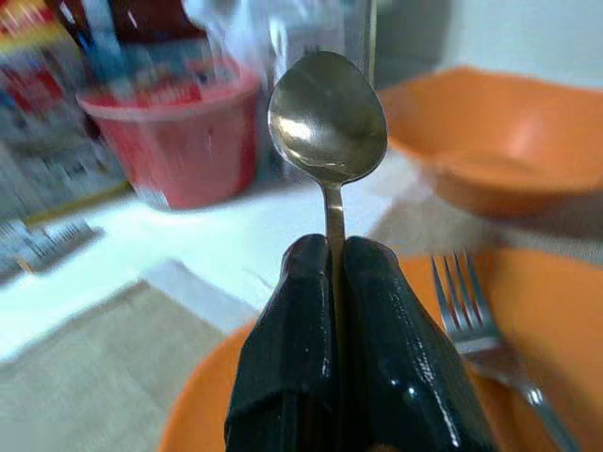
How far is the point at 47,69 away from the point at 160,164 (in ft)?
0.303

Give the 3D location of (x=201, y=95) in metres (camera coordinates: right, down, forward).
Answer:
(-0.071, -0.089, 0.256)

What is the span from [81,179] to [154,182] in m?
0.062

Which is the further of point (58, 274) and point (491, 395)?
point (58, 274)

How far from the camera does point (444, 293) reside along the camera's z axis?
7.69 inches

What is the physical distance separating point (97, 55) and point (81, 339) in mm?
233

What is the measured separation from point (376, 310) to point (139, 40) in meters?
0.333

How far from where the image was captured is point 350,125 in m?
0.129

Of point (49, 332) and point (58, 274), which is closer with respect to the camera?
point (49, 332)

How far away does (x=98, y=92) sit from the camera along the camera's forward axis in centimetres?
26.6

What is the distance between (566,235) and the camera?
24.2 centimetres

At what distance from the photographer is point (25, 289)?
0.761 feet

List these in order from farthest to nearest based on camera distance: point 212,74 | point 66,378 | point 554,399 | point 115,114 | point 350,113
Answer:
point 212,74
point 115,114
point 66,378
point 554,399
point 350,113

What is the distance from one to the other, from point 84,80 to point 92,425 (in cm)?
22.9

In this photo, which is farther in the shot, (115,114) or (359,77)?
(115,114)

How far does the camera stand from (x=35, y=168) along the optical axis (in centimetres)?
26.4

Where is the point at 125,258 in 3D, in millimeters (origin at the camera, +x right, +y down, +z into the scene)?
(-119, 21, 251)

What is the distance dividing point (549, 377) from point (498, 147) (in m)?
0.217

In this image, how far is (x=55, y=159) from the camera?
268mm

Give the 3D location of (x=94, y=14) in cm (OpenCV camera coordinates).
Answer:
(-16.4, -16.5, 29.3)

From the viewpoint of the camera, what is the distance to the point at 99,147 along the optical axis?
28.3 cm

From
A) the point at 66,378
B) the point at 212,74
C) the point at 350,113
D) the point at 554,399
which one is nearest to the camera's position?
the point at 350,113

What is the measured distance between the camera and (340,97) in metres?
0.136
